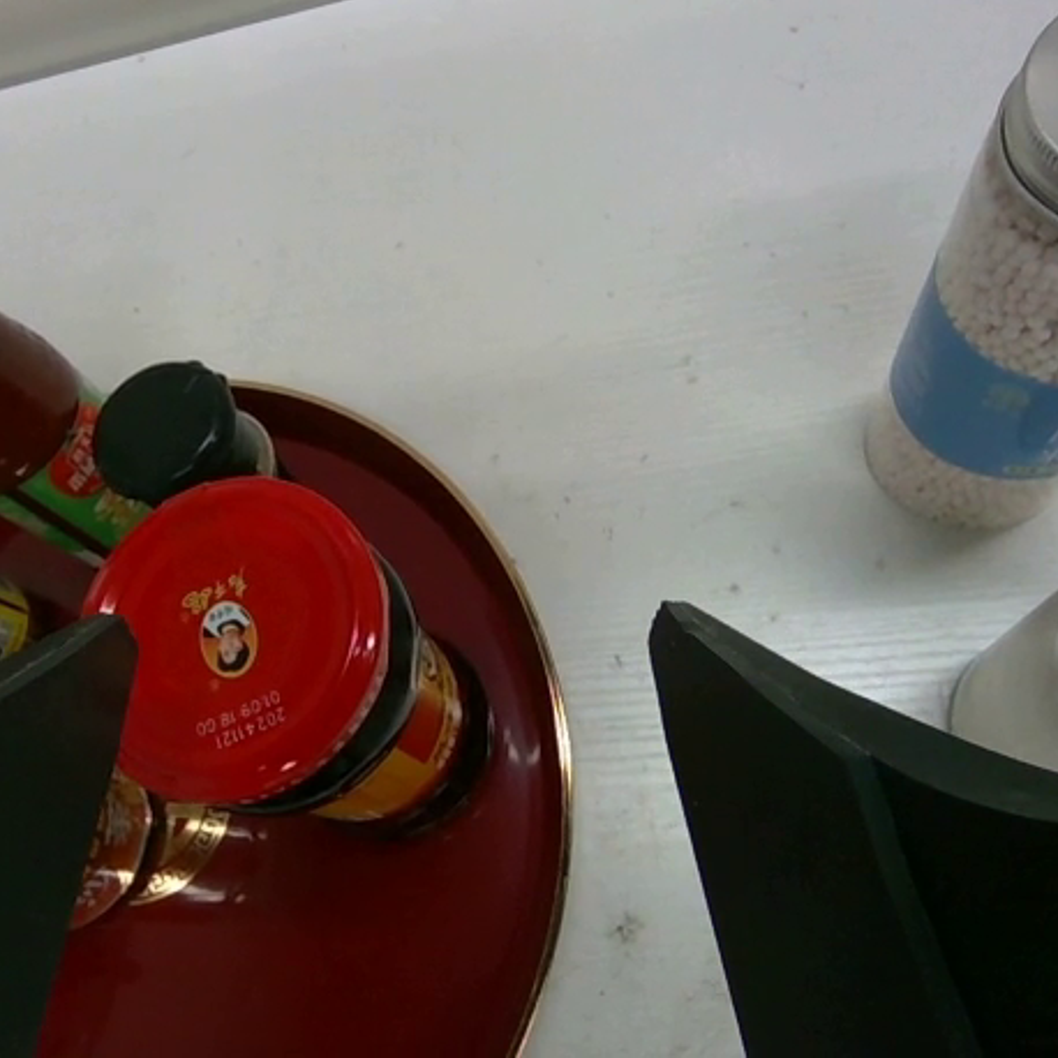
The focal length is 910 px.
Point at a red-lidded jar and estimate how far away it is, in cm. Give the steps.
Pixel: (294, 689)
Edge pixels: (274, 812), (304, 487)
Apparent size = sqrt((304 - 274)^2 + (812 - 487)^2) = 326 px
True size: about 6.5 cm
Depth = focal length * true size / apparent size = 910 * 6.5 / 326 = 18.1 cm
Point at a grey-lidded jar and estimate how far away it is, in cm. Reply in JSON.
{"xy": [1024, 363], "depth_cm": 20.4}
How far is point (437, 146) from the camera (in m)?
0.40
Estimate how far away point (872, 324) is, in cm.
31.8
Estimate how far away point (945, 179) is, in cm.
33.3
